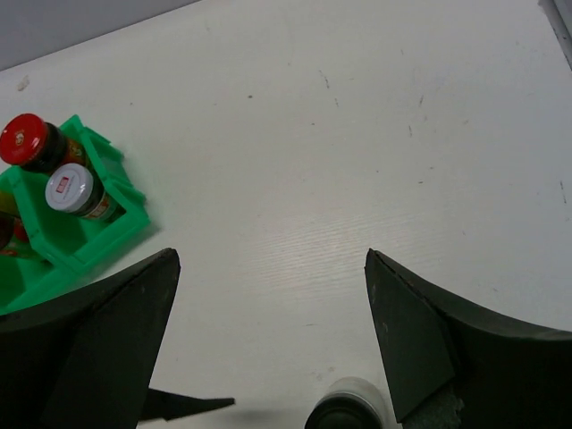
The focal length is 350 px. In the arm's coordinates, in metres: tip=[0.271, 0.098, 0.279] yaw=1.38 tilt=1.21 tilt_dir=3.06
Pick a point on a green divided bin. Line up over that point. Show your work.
Green divided bin: pixel (72, 243)
Spot straight below the gripper: (346, 304)
Error right in the picture ≈ -0.366 m
Error up in the picture ≈ 0.084 m
Picture right, in the arm's axes = (cos(yaw), sin(yaw)) = (cos(1.38), sin(1.38)) = (0.190, 0.982)
Picture up, in the arm's axes = (-sin(yaw), cos(yaw)) = (-0.982, 0.190)
Move = error right · picture right + error up · picture up = -0.366 · (0.190, 0.982) + 0.084 · (-0.982, 0.190) = (-0.152, -0.343) m
Goal = tip + move = (0.271, 0.098) + (-0.152, -0.343) = (0.119, -0.245) m
Distance to move = √((-0.152)² + (-0.343)²) = 0.375 m
Lined up before moving (within 0.02 m)? 0.375 ≥ 0.02, so no
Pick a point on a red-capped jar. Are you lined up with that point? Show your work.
Red-capped jar: pixel (34, 145)
Spot straight below the gripper: (346, 304)
Error right in the picture ≈ -0.332 m
Error up in the picture ≈ 0.174 m
Picture right, in the arm's axes = (cos(yaw), sin(yaw)) = (cos(1.38), sin(1.38)) = (0.190, 0.982)
Picture up, in the arm's axes = (-sin(yaw), cos(yaw)) = (-0.982, 0.190)
Move = error right · picture right + error up · picture up = -0.332 · (0.190, 0.982) + 0.174 · (-0.982, 0.190) = (-0.234, -0.293) m
Goal = tip + move = (0.271, 0.098) + (-0.234, -0.293) = (0.037, -0.195) m
Distance to move = √((-0.234)² + (-0.293)²) = 0.375 m
Lined up (within 0.02 m)? 0.375 ≥ 0.02, so no
